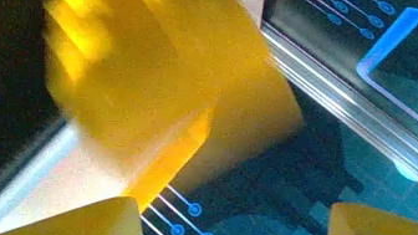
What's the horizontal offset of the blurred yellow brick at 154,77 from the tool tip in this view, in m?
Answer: Around 0.019 metres to the left.
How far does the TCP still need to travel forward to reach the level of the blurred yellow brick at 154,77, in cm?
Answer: That'd be 3.1 centimetres.
